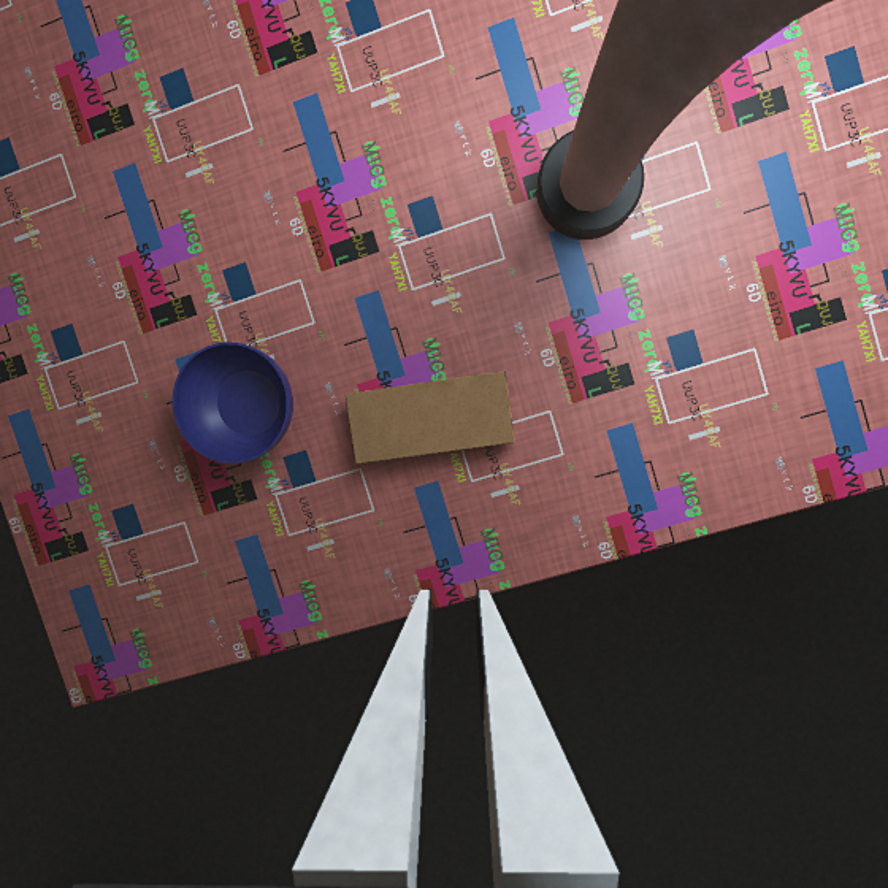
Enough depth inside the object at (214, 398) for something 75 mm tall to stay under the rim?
No
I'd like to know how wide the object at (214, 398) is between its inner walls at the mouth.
Around 104 mm
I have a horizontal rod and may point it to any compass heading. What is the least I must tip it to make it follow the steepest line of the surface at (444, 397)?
Around 0 degrees
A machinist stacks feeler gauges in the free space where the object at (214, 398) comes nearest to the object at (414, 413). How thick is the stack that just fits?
Around 47 mm
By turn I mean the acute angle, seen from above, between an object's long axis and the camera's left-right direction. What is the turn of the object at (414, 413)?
Around 8 degrees
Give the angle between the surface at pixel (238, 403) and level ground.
Around 0 degrees
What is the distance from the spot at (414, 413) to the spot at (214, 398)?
Around 197 mm
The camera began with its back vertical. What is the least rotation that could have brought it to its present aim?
Around 83 degrees
